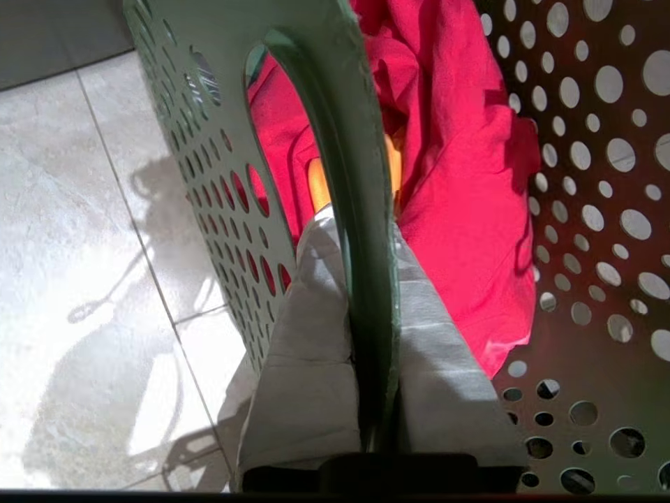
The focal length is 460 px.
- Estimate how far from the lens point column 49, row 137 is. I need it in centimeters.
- Approximately 66.6 cm
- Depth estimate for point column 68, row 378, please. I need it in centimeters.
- Approximately 66.6 cm
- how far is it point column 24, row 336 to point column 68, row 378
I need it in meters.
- Approximately 0.090 m
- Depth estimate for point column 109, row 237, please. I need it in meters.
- Approximately 0.685 m
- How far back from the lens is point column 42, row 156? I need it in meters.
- Approximately 0.663 m
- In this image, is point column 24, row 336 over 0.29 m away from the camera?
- Yes
